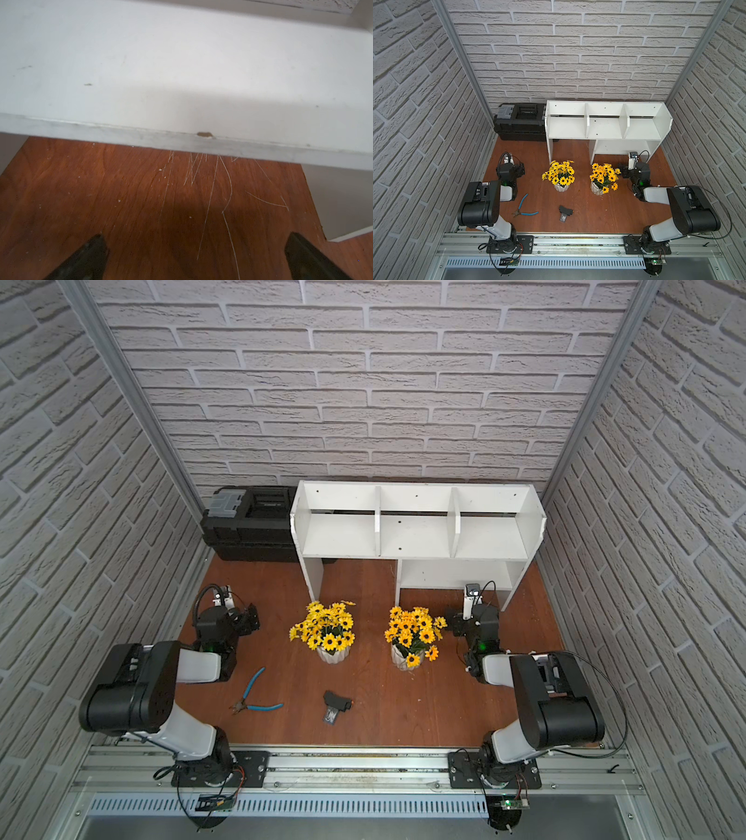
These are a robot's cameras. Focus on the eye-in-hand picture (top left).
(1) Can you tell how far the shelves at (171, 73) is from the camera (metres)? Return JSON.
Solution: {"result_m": 0.088}
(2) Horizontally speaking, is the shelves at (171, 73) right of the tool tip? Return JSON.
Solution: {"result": false}
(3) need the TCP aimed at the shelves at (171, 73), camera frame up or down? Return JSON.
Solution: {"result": "up"}
